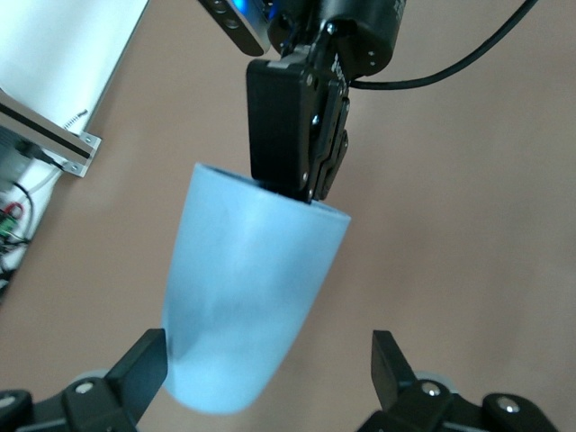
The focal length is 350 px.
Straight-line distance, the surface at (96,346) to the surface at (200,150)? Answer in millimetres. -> 387 mm
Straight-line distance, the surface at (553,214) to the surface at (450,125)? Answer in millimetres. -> 243 mm
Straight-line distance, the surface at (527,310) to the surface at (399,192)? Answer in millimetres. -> 299 mm
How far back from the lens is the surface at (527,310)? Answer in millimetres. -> 598 mm
